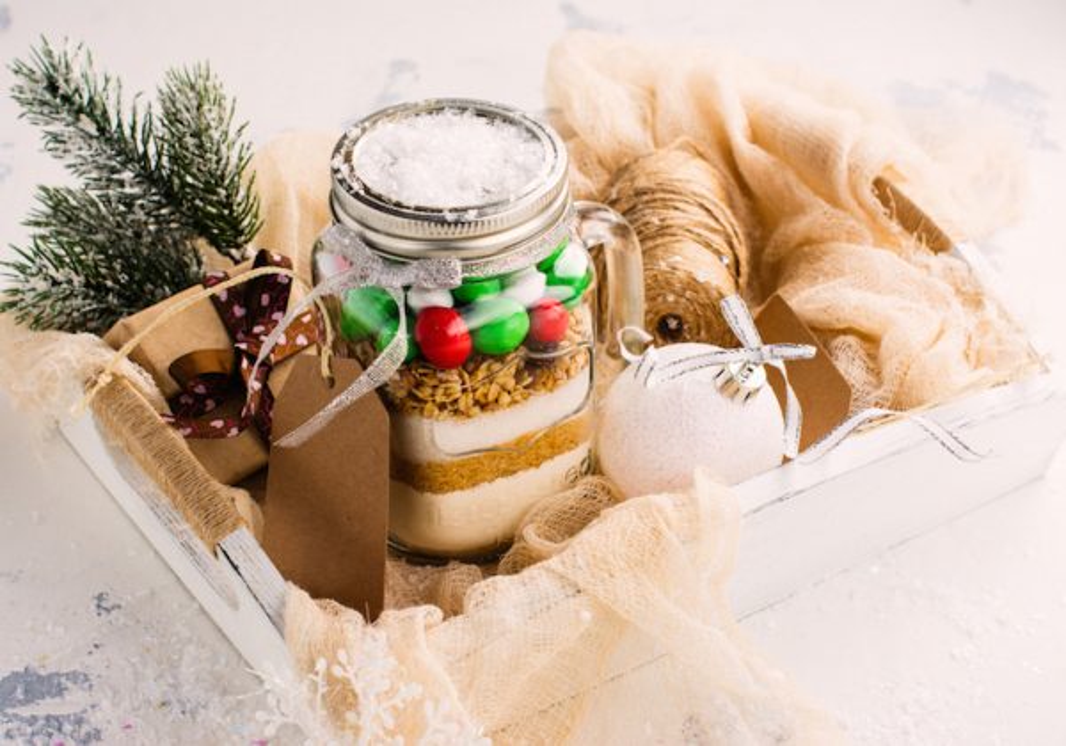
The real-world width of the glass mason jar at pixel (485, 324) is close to 3.7 inches.
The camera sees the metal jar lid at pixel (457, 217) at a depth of 22.9 inches.
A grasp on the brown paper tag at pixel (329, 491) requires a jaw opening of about 1.5 inches.
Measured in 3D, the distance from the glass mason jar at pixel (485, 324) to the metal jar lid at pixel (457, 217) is 1.4 inches.
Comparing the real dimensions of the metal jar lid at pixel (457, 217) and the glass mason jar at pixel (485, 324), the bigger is the glass mason jar.
